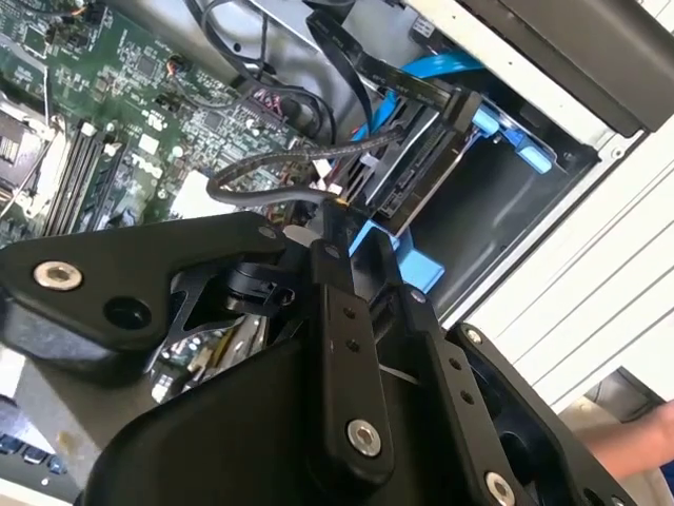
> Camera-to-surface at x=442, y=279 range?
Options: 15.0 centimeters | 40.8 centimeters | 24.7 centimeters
24.7 centimeters
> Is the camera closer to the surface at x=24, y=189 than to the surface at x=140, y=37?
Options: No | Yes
No
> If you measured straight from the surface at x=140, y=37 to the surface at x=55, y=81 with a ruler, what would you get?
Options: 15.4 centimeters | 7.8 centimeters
7.8 centimeters
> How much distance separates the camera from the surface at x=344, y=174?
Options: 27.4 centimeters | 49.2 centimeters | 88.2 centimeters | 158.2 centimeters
27.4 centimeters
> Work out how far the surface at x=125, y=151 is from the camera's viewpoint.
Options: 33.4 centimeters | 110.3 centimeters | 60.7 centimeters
33.4 centimeters
